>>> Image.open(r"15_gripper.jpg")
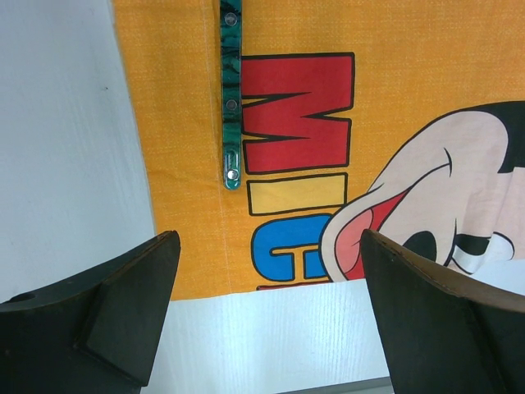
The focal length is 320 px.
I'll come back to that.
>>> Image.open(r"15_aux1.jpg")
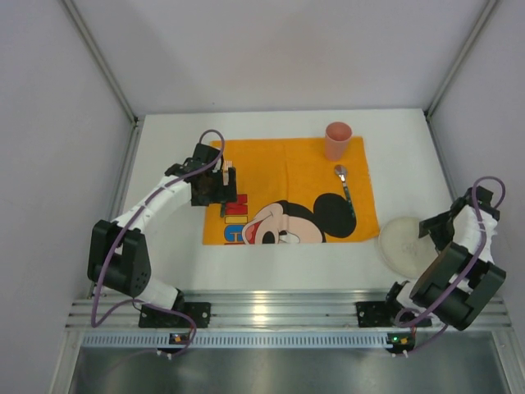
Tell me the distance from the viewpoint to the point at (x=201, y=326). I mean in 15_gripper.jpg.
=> Relative to the camera, the point at (x=201, y=326) sits at a depth of 27 centimeters.
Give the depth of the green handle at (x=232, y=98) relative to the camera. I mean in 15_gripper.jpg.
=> The distance from the camera to the green handle at (x=232, y=98) is 19 centimeters.
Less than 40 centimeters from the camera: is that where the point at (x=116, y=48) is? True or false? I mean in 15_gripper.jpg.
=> true
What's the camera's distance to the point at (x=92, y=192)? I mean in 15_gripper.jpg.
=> The depth of the point at (x=92, y=192) is 21 centimeters.
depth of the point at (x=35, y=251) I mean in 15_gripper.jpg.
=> Seen from the camera, the point at (x=35, y=251) lies at a depth of 23 centimeters.
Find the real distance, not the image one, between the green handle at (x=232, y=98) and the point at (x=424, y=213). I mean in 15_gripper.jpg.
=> The distance of the green handle at (x=232, y=98) from the point at (x=424, y=213) is about 18 centimeters.
